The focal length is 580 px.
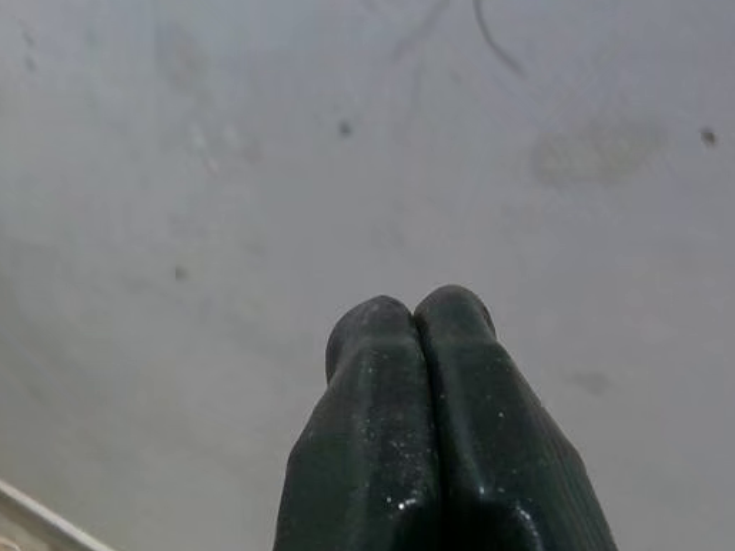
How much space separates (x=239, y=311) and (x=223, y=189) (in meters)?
0.12

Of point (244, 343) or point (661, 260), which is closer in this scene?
point (661, 260)

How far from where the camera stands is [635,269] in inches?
14.15

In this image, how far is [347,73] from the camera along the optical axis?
15.85 inches

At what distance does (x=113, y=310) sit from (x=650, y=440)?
53.9 cm

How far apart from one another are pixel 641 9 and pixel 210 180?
0.34 meters

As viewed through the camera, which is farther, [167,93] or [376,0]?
[167,93]

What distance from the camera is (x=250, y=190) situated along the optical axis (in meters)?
0.48

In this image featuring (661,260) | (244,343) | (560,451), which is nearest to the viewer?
(560,451)

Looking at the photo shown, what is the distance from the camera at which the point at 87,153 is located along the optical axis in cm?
55.8

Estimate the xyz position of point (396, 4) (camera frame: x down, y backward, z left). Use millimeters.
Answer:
(-173, -371, -18)

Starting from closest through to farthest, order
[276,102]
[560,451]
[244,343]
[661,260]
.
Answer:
[560,451] → [661,260] → [276,102] → [244,343]

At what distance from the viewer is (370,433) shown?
0.06 metres

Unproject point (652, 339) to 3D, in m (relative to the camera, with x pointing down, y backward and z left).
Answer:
(0.041, -0.370, -0.183)

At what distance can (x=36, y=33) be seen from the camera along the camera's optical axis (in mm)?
535

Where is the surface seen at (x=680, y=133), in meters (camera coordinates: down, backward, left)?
(-0.079, -0.322, -0.173)

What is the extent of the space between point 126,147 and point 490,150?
342mm

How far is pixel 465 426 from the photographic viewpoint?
0.208 ft

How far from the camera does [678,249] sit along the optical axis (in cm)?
34.3

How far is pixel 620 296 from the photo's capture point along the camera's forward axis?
369 millimetres

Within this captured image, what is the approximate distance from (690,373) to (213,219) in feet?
1.27

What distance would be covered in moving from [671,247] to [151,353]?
0.52m

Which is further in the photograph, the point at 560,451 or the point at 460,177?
the point at 460,177
